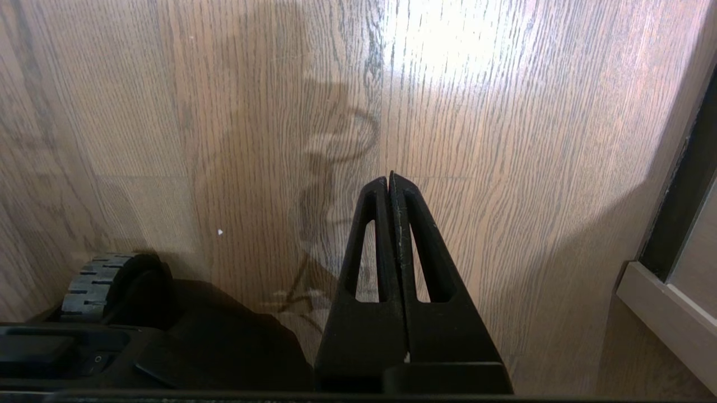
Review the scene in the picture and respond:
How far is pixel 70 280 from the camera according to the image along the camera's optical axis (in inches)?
21.46

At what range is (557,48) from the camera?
1.336 ft

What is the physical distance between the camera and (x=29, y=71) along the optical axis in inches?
16.83

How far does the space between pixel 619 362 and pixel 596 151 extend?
39.1 cm

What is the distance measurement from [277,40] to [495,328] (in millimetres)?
518

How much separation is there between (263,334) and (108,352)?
227mm

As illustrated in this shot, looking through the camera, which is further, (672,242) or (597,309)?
(597,309)

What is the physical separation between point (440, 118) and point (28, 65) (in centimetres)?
49.2

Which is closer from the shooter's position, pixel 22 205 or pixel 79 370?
pixel 79 370

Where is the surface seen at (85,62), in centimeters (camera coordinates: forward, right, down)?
(42.2, -31.8, -15.8)

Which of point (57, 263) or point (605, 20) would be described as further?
point (57, 263)

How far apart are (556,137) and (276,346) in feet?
1.601

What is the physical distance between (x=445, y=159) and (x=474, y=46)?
0.134m

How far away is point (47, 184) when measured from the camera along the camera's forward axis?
48.3 centimetres

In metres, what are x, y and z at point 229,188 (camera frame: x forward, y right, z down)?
(0.479, -0.168, -0.012)

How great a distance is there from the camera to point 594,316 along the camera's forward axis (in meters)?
0.555

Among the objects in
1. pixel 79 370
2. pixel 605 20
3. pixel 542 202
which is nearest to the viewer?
pixel 79 370

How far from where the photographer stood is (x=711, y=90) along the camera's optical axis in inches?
16.45

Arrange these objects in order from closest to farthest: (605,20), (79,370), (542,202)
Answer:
(79,370)
(605,20)
(542,202)

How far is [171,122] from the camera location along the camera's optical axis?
0.447 meters

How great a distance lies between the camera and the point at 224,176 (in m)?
0.472

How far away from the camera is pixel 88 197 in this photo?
490 millimetres

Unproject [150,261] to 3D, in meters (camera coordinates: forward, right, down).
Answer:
(0.498, -0.286, 0.089)
